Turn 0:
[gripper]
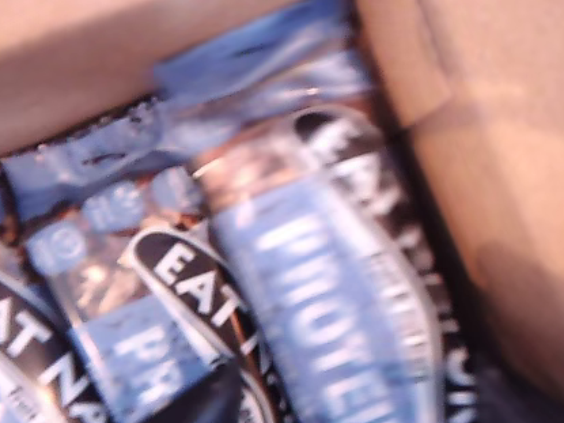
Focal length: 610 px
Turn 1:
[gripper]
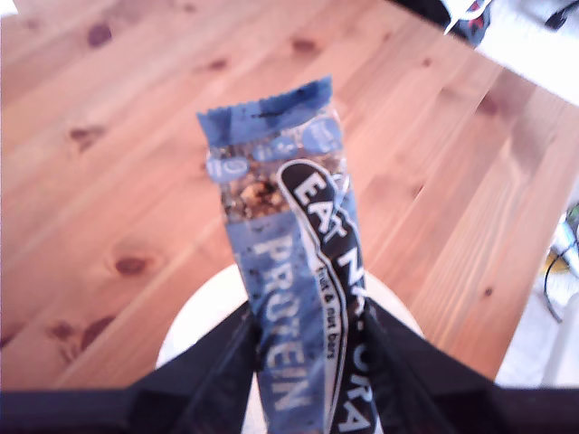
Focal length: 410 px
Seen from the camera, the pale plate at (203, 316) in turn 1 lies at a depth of 299 millimeters.
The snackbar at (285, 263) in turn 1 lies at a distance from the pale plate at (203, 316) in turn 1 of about 204 millimeters.
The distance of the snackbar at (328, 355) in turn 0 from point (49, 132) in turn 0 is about 78 millimeters.
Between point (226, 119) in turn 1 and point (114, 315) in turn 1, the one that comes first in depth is point (226, 119) in turn 1.
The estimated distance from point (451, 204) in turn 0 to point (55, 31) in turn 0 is 73 millimeters.
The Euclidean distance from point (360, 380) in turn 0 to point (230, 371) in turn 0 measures 26 millimeters.
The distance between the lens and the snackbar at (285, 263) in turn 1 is 114 millimeters.
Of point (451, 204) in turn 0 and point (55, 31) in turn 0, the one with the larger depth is point (451, 204) in turn 0.
